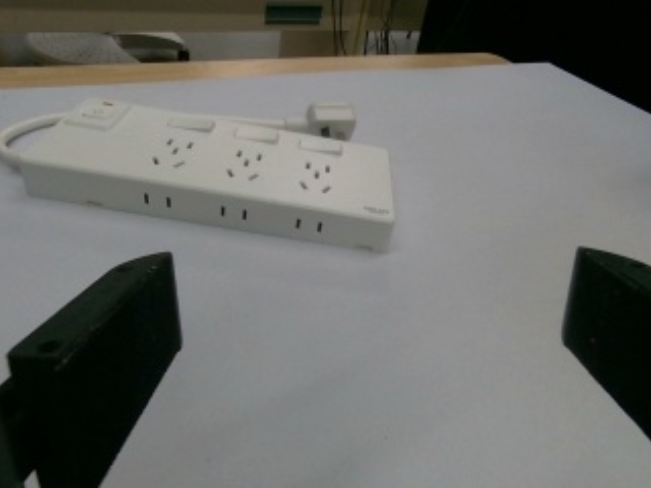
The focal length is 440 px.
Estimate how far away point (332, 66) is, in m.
0.557
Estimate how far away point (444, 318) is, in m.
0.238
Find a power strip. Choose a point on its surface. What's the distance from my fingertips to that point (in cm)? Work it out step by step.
Where the fingertips would meet: pixel (363, 273), depth ~ 11.4 cm
Power strip: pixel (206, 169), depth ~ 26.1 cm
Ahead = object depth - fingertip depth = 26.1 - 11.4 = 14.7 cm
Right of the fingertips ~ -8.0 cm
Down from the fingertips ~ -5.2 cm
Total distance = sqrt(ahead**2 + right**2 + down**2) = sqrt(14.7**2 + (-8.0)**2 + (-5.2)**2) = 17.5 cm
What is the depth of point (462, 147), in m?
0.395
